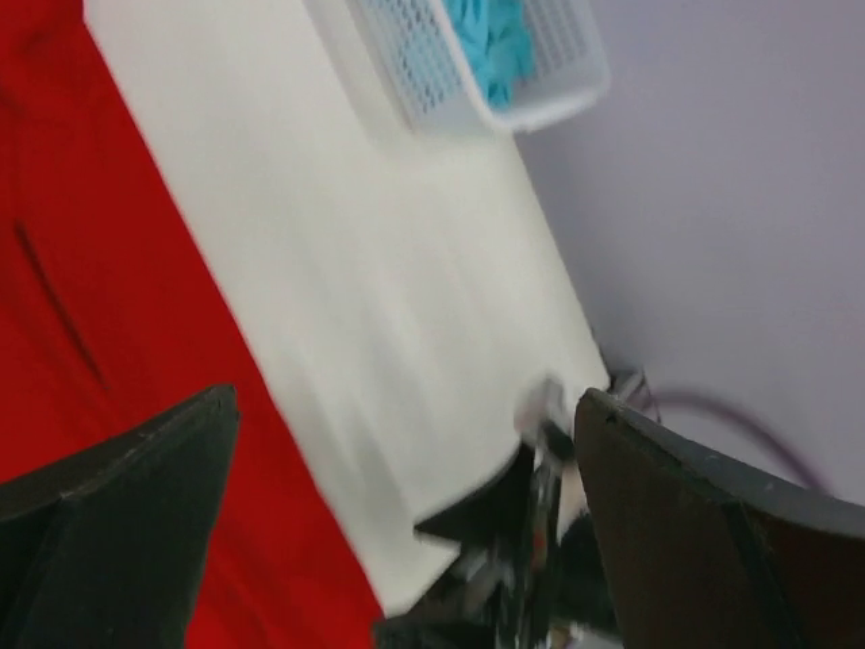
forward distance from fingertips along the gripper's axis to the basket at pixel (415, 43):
43.3 cm
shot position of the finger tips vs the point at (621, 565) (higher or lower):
higher
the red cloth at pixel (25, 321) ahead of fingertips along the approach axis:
13.0 cm
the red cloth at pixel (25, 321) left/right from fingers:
21.1 cm to the left
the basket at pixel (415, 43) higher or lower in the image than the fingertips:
higher
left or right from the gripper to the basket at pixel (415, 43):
right
